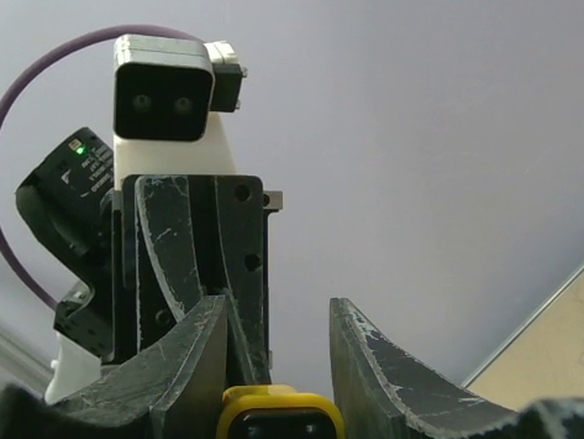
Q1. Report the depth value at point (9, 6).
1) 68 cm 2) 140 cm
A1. 1)

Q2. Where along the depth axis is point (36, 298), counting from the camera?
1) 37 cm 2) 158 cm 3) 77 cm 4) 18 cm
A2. 3)

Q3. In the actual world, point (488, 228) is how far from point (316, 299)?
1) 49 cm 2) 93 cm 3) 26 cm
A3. 3)

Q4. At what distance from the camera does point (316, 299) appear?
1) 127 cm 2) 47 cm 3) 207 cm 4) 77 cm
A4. 4)

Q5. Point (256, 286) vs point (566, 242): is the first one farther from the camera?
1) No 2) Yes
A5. 1)

